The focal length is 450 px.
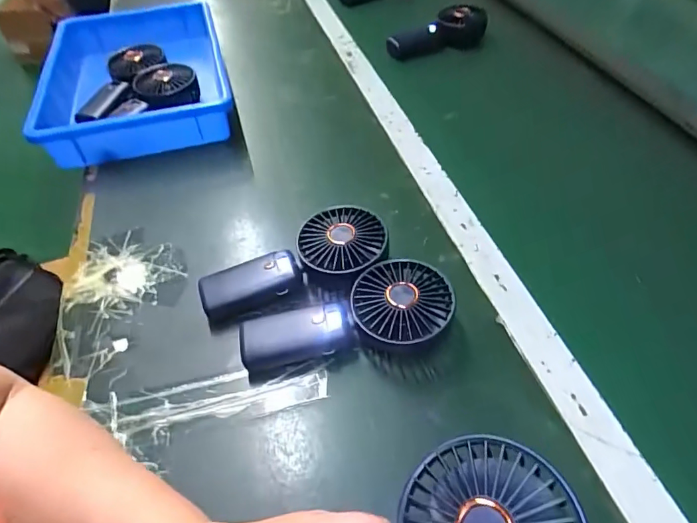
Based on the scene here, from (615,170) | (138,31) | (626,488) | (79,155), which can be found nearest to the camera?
(626,488)

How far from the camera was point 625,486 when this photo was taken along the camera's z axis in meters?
0.317

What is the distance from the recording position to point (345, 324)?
384 millimetres

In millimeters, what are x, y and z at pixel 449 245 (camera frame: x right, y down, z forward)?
(105, -16, 468)

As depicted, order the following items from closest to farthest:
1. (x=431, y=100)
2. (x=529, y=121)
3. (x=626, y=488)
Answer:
(x=626, y=488)
(x=431, y=100)
(x=529, y=121)

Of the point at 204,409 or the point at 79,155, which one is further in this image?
the point at 79,155

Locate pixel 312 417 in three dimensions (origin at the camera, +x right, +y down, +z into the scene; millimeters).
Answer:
(-28, 125, 358)

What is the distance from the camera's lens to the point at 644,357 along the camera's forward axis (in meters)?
1.312

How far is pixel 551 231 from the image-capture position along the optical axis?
1.253 metres

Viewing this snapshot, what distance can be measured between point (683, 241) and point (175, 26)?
139.7cm

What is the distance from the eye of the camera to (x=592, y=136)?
1172 millimetres

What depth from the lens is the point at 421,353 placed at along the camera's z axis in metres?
0.396

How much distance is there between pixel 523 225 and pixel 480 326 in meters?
0.924

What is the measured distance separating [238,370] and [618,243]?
1245 mm

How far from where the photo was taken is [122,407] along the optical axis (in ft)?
1.196

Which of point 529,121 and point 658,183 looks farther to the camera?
point 658,183

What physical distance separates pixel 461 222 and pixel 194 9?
622mm

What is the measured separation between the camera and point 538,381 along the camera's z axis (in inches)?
14.56

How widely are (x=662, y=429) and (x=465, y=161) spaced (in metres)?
0.986

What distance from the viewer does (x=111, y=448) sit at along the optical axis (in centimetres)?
30.5

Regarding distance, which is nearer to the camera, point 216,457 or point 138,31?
point 216,457

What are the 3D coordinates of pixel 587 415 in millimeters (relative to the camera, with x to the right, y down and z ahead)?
(190, 122, 354)

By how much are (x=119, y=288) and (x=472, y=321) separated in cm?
34.7
